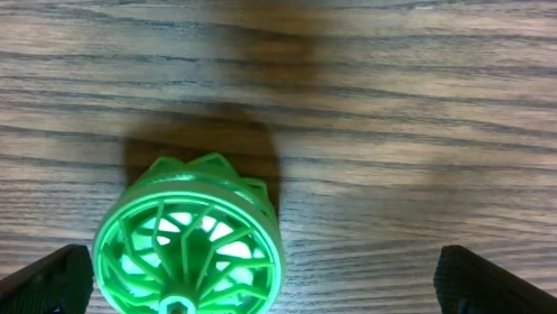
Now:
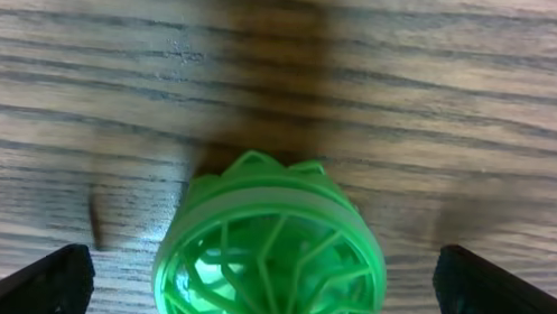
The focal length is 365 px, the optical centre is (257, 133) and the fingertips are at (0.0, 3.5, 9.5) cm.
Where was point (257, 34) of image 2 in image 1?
[256, 62]
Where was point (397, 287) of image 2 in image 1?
[391, 269]
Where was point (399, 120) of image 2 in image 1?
[381, 125]
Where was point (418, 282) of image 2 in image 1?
[410, 263]
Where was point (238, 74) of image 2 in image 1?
[243, 95]
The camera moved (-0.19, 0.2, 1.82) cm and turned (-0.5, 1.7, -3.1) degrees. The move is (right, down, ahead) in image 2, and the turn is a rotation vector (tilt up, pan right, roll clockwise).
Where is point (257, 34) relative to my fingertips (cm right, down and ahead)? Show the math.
Same point in image 1: (256, 62)
Lens distortion: small
With the camera's turn undone = (256, 62) rotated by (0.5, -1.7, 3.1) degrees = (249, 58)
Shift in y = 58 − 34 = 24 px
Pixels from centre = 58 − 133 = -75 px
Depth = (focal length × move down − pixels from centre × move ahead) / shift = (365 × 0.2 − (-75) × 1.82) / 24 = (73 − (-136.5)) / 24 = 209.5 / 24 = 8.7 cm
Right of the camera = (x − centre x) × depth / focal length = (257 − 257) × 8.7 / 365 = 0.0 cm
Down from the camera = (y − centre y) × depth / focal length = (34 − 133) × 8.7 / 365 = -2.4 cm
From the fingertips = (right, down, depth) − fingertips = (0.0, -2.4, 8.7) − (0.0, 3.5, 9.5) = (0.0, -5.9, -0.8) cm
Is that point where the fingertips would close? no
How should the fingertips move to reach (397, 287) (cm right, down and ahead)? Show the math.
Same point in image 1: (391, 269)
Lens distortion: small
With the camera's turn undone = (391, 269) rotated by (0.5, -1.7, 3.1) degrees = (371, 271)
Shift in x = 371 − 397 = -26 px
Pixels from centre = 371 − 257 = 114 px
Depth = (focal length × move right − pixels from centre × move ahead) / shift = (365 × (-0.19) − 114 × 1.82) / (-26) = (-69.35 − 207.48) / (-26) = -276.83 / (-26) = 10.6 cm
Right of the camera = (x − centre x) × depth / focal length = (397 − 257) × 10.6 / 365 = 4.1 cm
Down from the camera = (y − centre y) × depth / focal length = (287 − 133) × 10.6 / 365 = 4.5 cm
From the fingertips = (right, down, depth) − fingertips = (4.1, 4.5, 10.6) − (0.0, 3.5, 9.5) = (4.1, 1.0, 1.1) cm
Is that point where the fingertips would close? maybe
